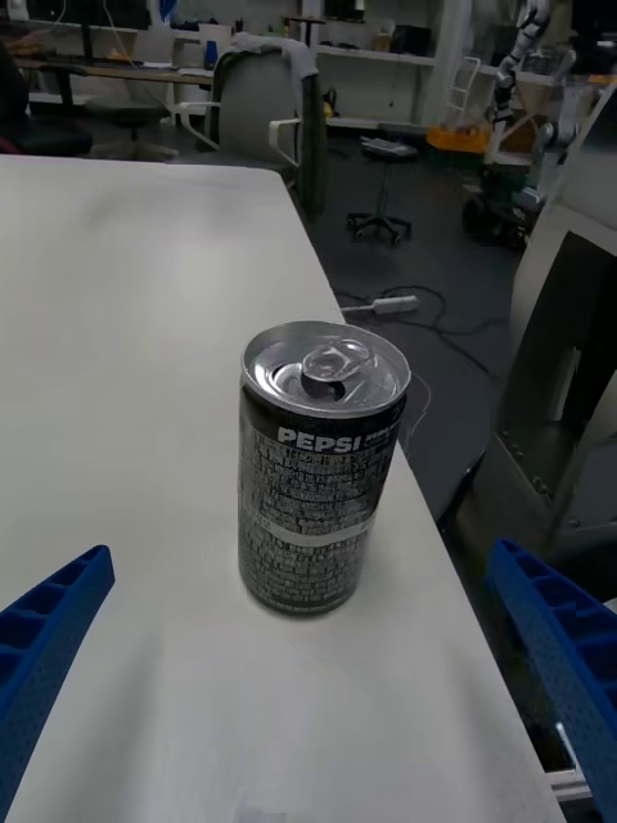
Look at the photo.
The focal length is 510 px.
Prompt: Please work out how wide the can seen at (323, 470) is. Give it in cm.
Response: 4.9 cm

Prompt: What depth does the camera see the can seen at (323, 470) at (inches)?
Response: Depth: 5.8 in.

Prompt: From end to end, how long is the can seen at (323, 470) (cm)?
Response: It measures roughly 11.1 cm.

